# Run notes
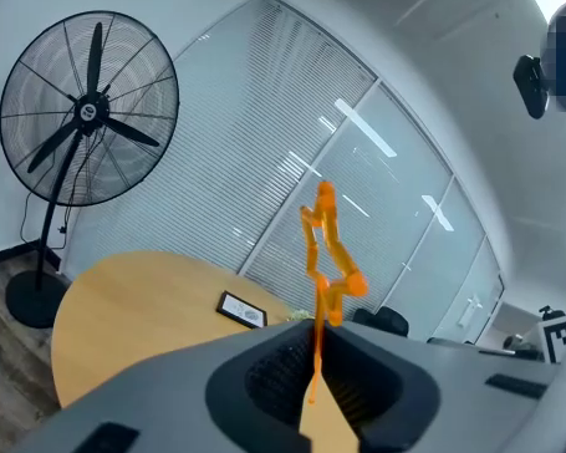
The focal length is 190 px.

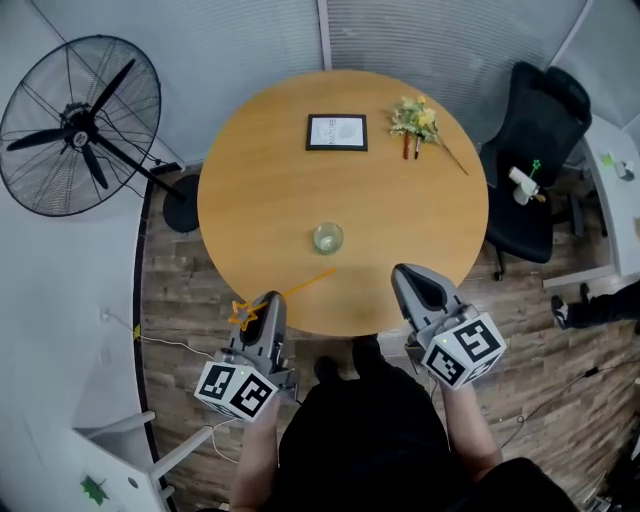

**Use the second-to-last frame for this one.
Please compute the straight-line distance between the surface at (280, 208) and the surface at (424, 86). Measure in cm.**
160.9cm

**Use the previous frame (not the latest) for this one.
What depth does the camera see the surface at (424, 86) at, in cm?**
109.8cm

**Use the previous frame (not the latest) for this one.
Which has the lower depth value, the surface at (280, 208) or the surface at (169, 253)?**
The surface at (169, 253)

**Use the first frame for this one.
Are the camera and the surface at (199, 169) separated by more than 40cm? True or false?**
True

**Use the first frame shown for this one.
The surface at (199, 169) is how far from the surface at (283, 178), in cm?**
46.1cm

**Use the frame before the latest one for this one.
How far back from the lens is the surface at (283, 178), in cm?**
106.6cm

